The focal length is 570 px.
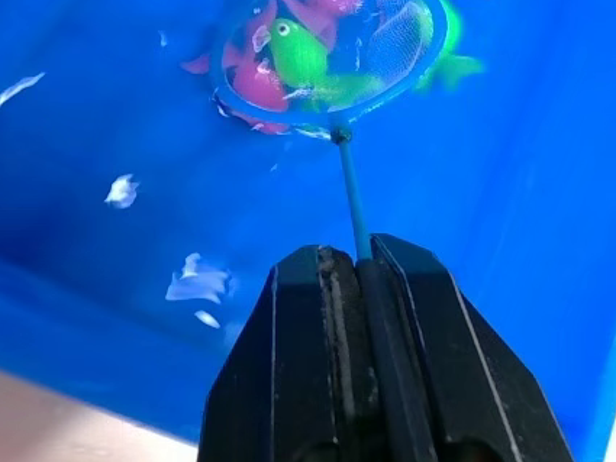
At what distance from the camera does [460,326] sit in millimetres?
67

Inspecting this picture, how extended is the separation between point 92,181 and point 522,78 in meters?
0.174

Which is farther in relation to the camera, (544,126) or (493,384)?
(544,126)

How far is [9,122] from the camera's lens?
0.145 metres

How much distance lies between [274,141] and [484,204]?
0.293ft

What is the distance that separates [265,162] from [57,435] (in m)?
0.098

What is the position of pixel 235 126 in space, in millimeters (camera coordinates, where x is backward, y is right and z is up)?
(-178, -23, 33)

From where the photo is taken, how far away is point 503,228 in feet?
0.698

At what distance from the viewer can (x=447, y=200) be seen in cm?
21.4

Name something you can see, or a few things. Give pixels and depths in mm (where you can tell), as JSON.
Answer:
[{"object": "green fish", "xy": [299, 55], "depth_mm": 173}, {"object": "net", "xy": [331, 48]}]

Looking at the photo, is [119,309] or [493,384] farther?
[119,309]

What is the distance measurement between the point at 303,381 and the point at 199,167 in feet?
0.399

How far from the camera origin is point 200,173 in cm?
17.3

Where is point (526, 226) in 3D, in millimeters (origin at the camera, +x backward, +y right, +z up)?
(-205, 80, 2)

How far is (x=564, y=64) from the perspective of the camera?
0.231 m

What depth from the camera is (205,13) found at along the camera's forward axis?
17.4cm

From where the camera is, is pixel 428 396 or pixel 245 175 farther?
pixel 245 175

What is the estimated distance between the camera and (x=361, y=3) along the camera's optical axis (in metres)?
0.177
